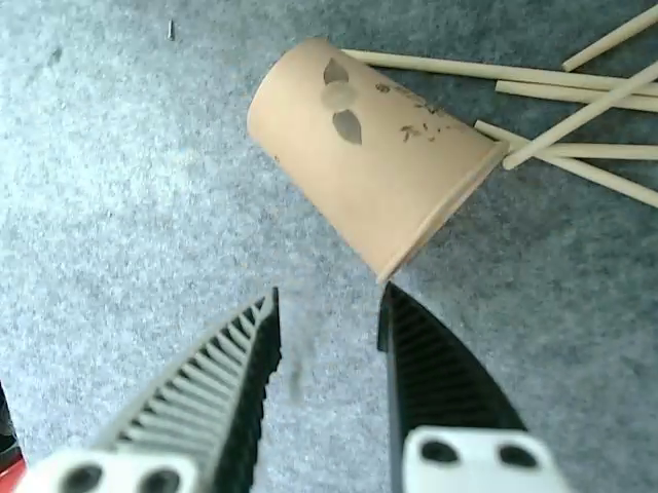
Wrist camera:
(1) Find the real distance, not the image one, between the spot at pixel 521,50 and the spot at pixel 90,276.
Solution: roughly 24.2 cm
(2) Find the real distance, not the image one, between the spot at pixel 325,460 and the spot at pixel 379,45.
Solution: roughly 21.6 cm
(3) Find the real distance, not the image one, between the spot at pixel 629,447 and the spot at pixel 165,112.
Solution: roughly 28.4 cm
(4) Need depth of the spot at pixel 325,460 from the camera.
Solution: roughly 26.2 cm
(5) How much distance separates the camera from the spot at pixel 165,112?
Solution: roughly 23.3 cm
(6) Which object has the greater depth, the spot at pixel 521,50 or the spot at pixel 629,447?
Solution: the spot at pixel 629,447
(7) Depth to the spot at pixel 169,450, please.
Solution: roughly 8.1 cm
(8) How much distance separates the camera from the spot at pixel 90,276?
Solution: roughly 26.0 cm
